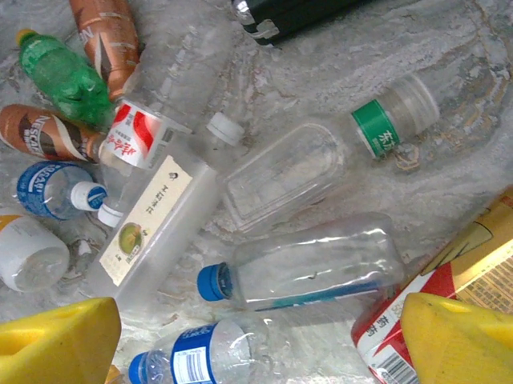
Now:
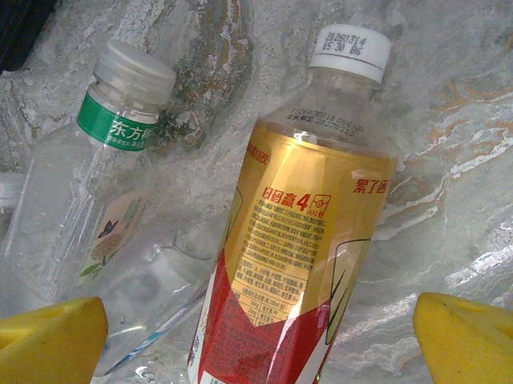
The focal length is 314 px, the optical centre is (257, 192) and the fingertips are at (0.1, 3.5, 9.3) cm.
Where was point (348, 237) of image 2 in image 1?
out of view
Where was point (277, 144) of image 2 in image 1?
out of view
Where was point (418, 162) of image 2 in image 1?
out of view
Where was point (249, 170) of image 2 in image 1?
[506, 215]
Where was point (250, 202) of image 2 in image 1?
[507, 240]
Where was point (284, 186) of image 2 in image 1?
out of view
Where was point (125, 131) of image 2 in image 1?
[387, 140]
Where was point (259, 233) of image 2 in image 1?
[507, 265]
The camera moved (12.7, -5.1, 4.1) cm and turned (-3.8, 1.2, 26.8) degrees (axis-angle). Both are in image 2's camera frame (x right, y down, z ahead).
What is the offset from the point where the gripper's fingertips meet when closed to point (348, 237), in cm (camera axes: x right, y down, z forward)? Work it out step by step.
Same point in image 1: out of view, so can't triangulate
Depth by eye ≈ 12.1 cm
Right of the camera = (x - centre x) · depth / focal length = (348 - 257) · 12.1 / 314 = 3.5 cm
Down from the camera = (y - centre y) · depth / focal length = (237 - 192) · 12.1 / 314 = 1.7 cm
Offset = (right, down, depth) - fingertips = (3.5, 1.7, 12.1) - (0.1, 3.5, 9.3) = (3.4, -1.8, 2.8) cm
Between the fingers? no
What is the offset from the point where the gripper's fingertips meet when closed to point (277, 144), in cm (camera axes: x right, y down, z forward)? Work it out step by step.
Same point in image 1: out of view, so can't triangulate
Depth by eye ≈ 11.9 cm
Right of the camera = (x - centre x) · depth / focal length = (277 - 257) · 11.9 / 314 = 0.8 cm
Down from the camera = (y - centre y) · depth / focal length = (144 - 192) · 11.9 / 314 = -1.8 cm
Offset = (right, down, depth) - fingertips = (0.8, -1.8, 11.9) - (0.1, 3.5, 9.3) = (0.7, -5.3, 2.6) cm
Between the fingers? no
